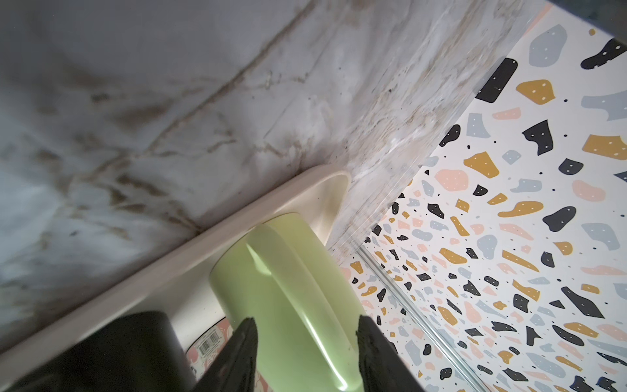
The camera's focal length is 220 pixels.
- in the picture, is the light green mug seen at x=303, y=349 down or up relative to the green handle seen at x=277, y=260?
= down
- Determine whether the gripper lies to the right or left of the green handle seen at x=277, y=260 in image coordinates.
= right
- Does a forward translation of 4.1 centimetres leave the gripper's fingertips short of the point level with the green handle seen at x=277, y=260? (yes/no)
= No.
